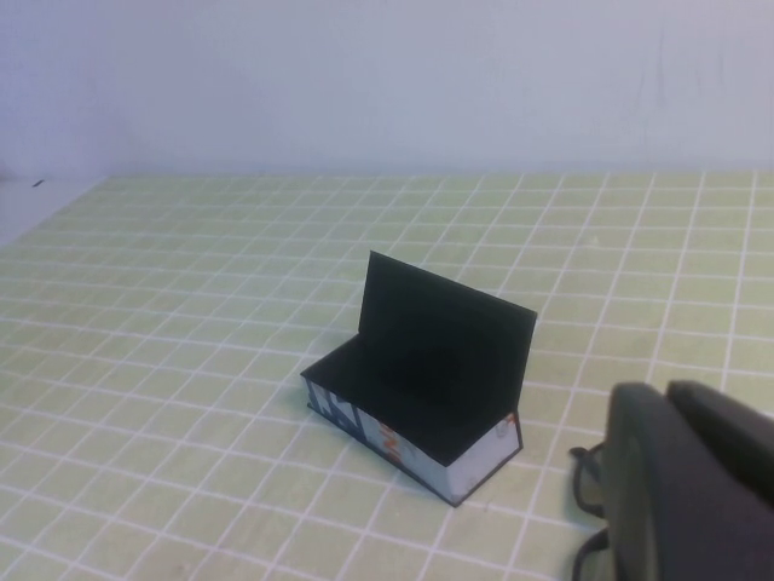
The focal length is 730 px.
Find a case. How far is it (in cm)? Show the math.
Position in the image: (423, 375)
Opposite edges: (385, 457), (479, 292)
Size in the image = √((479 − 385)² + (457 − 292)²) = 190 px
Real size ≈ 13.8 cm
Depth = focal length × real size / size in the image = 730 × 13.8 / 190 = 53.0 cm
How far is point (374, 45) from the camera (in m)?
0.869
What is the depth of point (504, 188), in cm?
88.2
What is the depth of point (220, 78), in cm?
100.3
